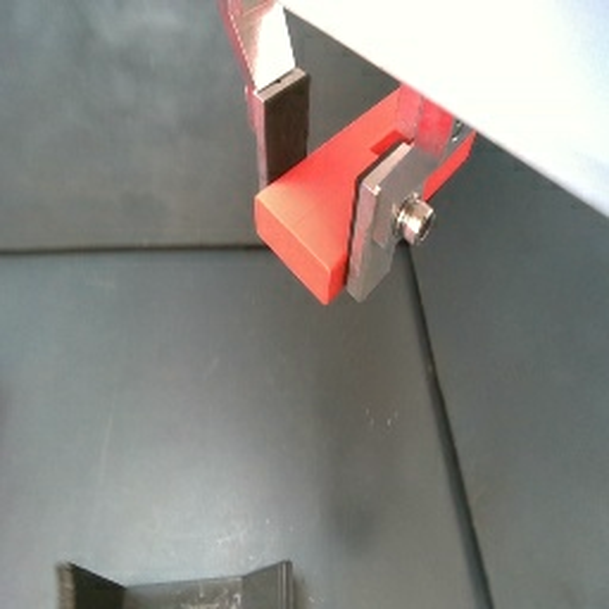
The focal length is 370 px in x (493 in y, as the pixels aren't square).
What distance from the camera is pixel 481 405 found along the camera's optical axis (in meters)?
0.26

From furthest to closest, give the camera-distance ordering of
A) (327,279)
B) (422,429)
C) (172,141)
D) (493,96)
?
(172,141) → (422,429) → (327,279) → (493,96)

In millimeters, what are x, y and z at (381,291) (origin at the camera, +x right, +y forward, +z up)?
(75, 331, 11)

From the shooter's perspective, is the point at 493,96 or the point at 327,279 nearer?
the point at 493,96

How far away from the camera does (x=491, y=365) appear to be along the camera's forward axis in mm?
258

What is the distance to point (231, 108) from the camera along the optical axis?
1.052 feet

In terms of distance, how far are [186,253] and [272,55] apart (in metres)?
0.24

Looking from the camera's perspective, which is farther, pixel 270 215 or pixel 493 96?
pixel 270 215

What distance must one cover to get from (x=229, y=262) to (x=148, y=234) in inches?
2.99

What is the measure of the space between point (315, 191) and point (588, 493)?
196 millimetres

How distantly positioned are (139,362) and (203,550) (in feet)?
0.40

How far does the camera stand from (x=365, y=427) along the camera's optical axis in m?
0.28

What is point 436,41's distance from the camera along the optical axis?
0.233ft

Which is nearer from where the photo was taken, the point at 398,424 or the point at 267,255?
the point at 398,424

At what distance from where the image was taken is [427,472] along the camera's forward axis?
26.2 cm

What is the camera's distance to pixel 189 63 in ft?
1.03

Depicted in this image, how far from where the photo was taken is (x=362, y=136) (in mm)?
168

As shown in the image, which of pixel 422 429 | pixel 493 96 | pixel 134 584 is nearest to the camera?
pixel 493 96

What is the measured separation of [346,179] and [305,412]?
0.16 metres

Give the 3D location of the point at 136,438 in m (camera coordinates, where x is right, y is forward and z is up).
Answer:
(-0.116, 0.268, -0.072)

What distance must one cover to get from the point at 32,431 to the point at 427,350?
1.001ft

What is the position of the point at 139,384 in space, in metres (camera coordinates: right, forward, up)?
(-0.123, 0.288, -0.045)

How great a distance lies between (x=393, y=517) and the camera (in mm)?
248
